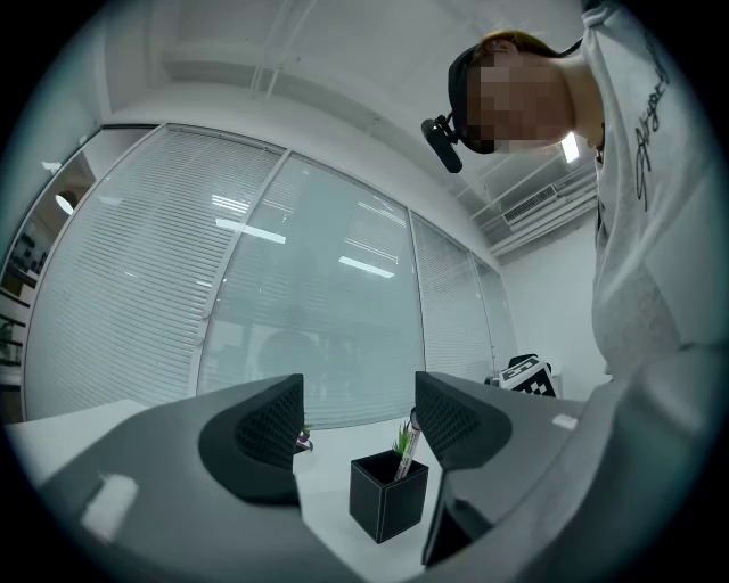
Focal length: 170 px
Is the spot at (x=400, y=193) nearer than 4 m to the camera or not? Return a boolean.
Answer:
true
Looking at this photo, what's the depth of the spot at (x=499, y=295)?
Answer:
2.12 m
Which would the camera see as farther away: the spot at (x=417, y=222) or the spot at (x=291, y=274)?
Answer:
the spot at (x=417, y=222)
Roughly how far is the spot at (x=492, y=287) from the spot at (x=417, y=222) in the actual scene?
Answer:
1.49 m
What's the distance to the spot at (x=492, y=311) from the camera position?
Answer:
1.76 m
